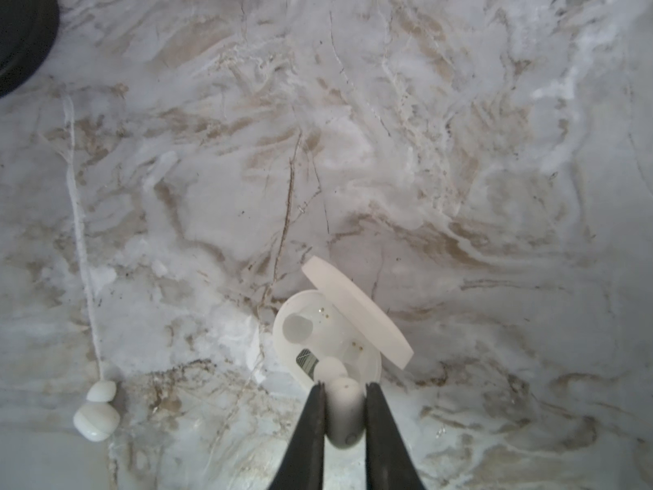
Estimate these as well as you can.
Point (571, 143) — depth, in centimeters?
approx. 14.9 cm

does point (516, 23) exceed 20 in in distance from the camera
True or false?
false

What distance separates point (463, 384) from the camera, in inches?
approx. 5.4 in

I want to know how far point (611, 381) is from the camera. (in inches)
approx. 5.0 in

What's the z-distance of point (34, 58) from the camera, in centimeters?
approx. 21.7 cm

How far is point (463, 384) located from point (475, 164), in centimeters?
approx. 11.4 cm

